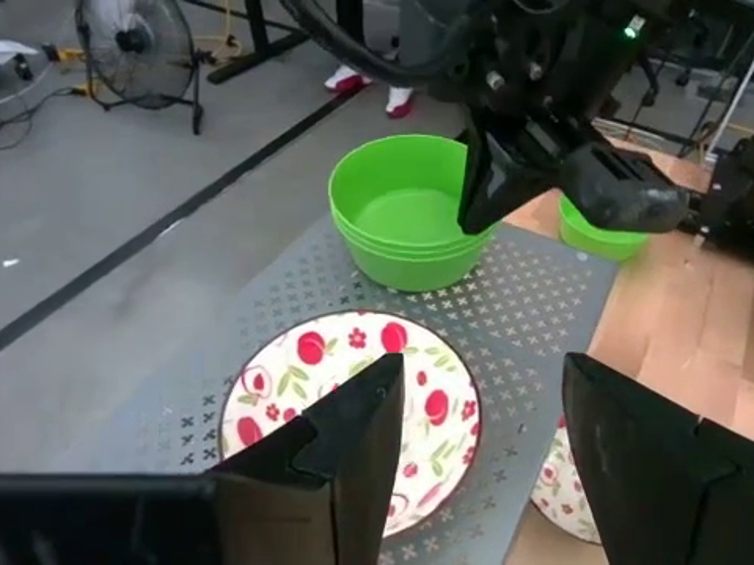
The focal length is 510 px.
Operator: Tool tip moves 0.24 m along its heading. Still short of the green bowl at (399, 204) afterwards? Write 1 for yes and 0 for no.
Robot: 1
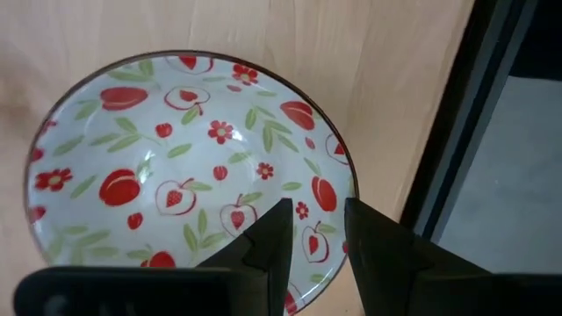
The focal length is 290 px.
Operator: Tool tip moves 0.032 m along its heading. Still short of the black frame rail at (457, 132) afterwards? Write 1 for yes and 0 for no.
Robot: 1
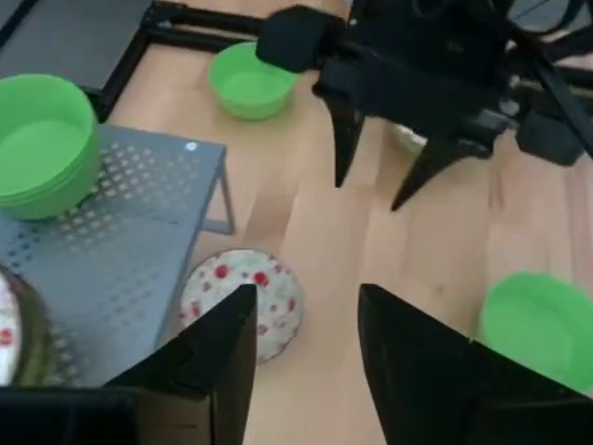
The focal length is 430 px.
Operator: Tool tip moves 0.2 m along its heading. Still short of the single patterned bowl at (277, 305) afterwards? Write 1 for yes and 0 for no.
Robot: 1
